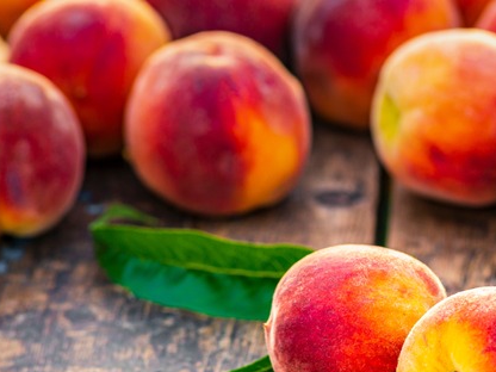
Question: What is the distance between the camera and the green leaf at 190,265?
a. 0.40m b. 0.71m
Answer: b.

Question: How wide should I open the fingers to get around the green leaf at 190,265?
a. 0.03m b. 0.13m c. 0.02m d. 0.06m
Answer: a.

